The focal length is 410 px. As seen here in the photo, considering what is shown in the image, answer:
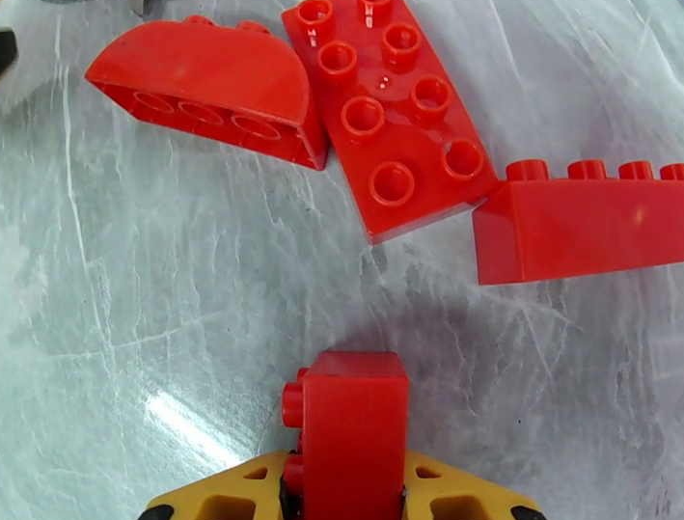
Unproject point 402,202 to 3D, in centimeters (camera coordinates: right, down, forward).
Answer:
(1.2, -1.1, 7.9)

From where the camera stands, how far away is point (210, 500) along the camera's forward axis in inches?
2.57

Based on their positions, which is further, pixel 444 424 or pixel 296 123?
pixel 444 424

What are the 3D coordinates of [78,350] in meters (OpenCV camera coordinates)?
(-0.085, 0.029, 0.108)

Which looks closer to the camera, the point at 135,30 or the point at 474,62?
the point at 135,30

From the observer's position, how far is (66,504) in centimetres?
10.4

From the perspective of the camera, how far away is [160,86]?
0.078 m

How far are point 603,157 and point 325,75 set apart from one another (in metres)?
0.085

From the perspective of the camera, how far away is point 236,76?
7.6cm

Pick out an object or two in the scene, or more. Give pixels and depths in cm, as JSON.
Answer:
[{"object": "small red brick", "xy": [352, 424], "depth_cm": 7.1}, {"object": "flat eight-stud brick", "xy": [391, 106], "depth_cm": 8.5}, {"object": "long four-stud brick", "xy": [593, 227], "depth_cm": 6.9}, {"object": "rounded brick", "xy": [203, 77], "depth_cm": 7.7}, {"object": "worktop", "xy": [135, 289], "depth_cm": 10.7}]

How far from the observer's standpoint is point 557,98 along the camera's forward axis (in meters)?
0.103

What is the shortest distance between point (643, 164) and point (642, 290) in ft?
0.145

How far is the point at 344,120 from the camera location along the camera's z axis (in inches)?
3.19

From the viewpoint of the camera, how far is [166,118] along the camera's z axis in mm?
104

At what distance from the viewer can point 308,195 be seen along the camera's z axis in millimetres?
105

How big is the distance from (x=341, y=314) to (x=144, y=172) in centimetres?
7.2

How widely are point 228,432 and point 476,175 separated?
0.297 feet

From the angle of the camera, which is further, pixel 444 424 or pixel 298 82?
pixel 444 424
